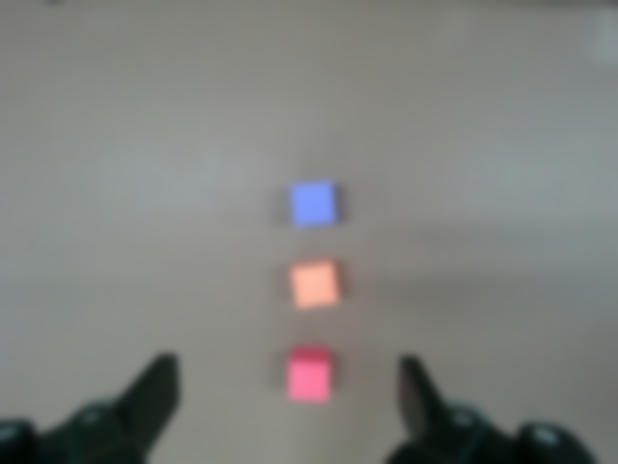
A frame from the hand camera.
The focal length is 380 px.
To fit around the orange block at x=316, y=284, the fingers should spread 6.2 centimetres.
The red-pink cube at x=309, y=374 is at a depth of 57.5 centimetres.
